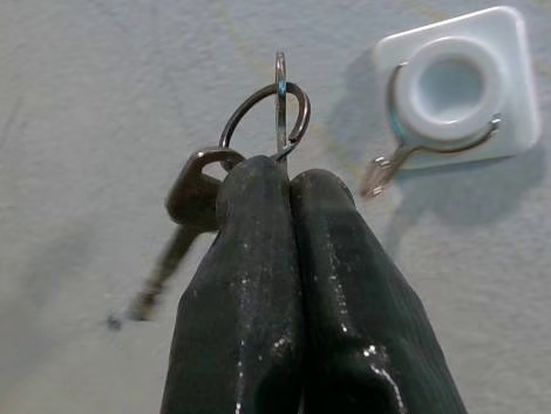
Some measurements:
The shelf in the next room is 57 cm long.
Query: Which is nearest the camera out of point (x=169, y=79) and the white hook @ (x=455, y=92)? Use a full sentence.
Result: Point (x=169, y=79) and the white hook @ (x=455, y=92) differ in depth, and the closer of them is the white hook @ (x=455, y=92).
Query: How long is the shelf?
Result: The shelf is 57 cm long.
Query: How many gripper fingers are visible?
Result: Two
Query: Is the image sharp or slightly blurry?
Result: Slightly blurry
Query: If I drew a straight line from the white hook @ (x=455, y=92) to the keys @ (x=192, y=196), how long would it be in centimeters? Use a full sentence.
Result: As the crow flies, the white hook @ (x=455, y=92) to the keys @ (x=192, y=196) is 7.9 centimeters.
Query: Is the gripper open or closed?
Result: Closed
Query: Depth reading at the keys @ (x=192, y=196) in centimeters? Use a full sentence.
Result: The keys @ (x=192, y=196) is at a depth of 13.8 centimeters.
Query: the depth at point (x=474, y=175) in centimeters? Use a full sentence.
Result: From where the picture was taken, point (x=474, y=175) is about 13.4 centimeters away.
